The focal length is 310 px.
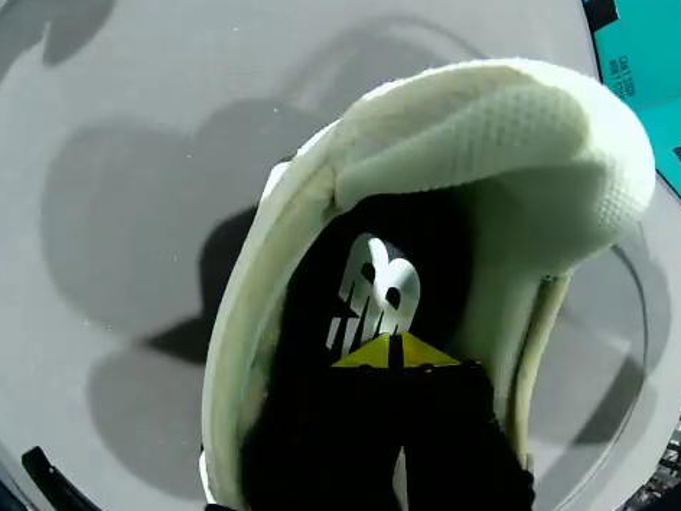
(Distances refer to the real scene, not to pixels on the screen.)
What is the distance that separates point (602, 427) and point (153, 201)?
16.31 inches

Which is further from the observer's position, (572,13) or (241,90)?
(572,13)

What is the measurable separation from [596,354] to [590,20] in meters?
0.352

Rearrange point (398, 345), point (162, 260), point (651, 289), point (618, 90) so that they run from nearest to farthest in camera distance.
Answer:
point (398, 345), point (162, 260), point (618, 90), point (651, 289)

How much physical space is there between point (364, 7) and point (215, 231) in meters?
0.152

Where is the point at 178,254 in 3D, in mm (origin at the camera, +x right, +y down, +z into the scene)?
(-77, 1, 131)

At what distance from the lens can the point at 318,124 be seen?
5.48 inches

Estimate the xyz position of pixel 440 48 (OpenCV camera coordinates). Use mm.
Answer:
(57, -126, 148)

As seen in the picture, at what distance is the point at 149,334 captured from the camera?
0.129 m

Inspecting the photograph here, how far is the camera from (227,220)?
0.440 ft

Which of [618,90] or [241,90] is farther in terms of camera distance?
[618,90]

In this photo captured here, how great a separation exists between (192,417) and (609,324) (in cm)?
30.9

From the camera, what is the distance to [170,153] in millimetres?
128

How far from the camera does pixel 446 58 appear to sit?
14.9 cm

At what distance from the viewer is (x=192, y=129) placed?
12.9 centimetres

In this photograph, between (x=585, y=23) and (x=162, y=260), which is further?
(x=585, y=23)

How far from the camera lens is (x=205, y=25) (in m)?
0.126

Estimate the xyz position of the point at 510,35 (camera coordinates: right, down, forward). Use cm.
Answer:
(11.9, -16.3, 15.7)

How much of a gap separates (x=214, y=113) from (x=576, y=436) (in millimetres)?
367

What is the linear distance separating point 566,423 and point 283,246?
27.2cm

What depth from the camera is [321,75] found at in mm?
138

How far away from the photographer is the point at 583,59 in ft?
0.563

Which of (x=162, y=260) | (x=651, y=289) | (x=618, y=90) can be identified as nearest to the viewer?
(x=162, y=260)
